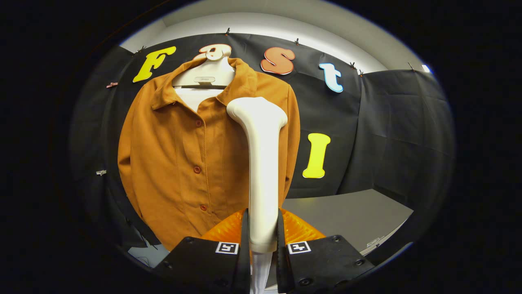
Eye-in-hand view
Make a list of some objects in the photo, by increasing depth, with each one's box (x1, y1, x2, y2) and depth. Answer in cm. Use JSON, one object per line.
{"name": "orange button-up shirt", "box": [117, 58, 300, 251], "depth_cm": 22.8}
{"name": "white clothes hanger", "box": [172, 48, 235, 89], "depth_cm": 23.0}
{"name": "blue foam letter", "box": [319, 63, 343, 93], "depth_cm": 67.2}
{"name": "yellow foam letter", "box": [303, 133, 331, 178], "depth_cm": 75.5}

